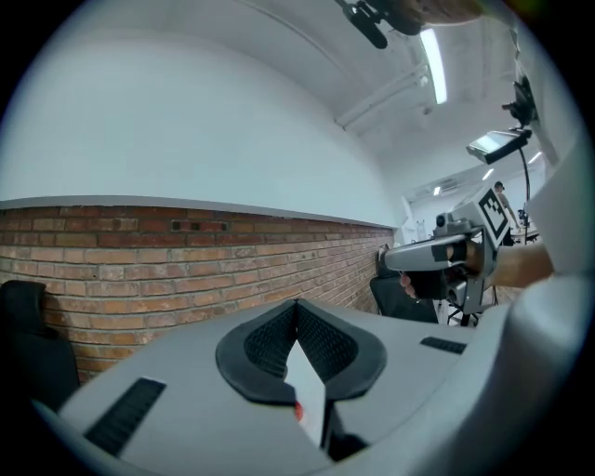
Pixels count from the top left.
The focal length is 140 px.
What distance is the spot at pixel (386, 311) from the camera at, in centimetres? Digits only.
83.5

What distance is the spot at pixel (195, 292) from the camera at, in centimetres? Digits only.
43.3

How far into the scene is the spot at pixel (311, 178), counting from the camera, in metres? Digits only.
0.812

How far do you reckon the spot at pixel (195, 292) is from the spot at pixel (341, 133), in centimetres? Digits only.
206.1

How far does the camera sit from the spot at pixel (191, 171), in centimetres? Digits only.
38.4

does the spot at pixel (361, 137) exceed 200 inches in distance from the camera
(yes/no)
No

